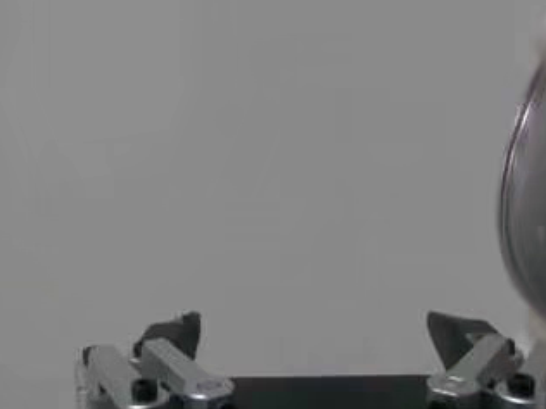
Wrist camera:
Find the depth of the spot at (265, 138). Give it in centimetres. Tell me briefly. I'd say 58.6 cm.
dist the spot at (463, 50) to the spot at (265, 138) (centimetres)? Tell me briefly. approx 21.8 cm
Estimate how far from the lens the spot at (405, 223) is. Give it in centimetres. Tell me briefly. It's roughly 59.5 cm from the lens.
Tell me the distance from the viewpoint to the spot at (125, 216). Give it in centimetres. Tell me briefly. It's roughly 60.6 cm from the lens.
Please compute the straight-line distance between the spot at (541, 6) and the spot at (118, 81). Give it in centimetres. Tell me briefly. Best guess: 43.0 cm.
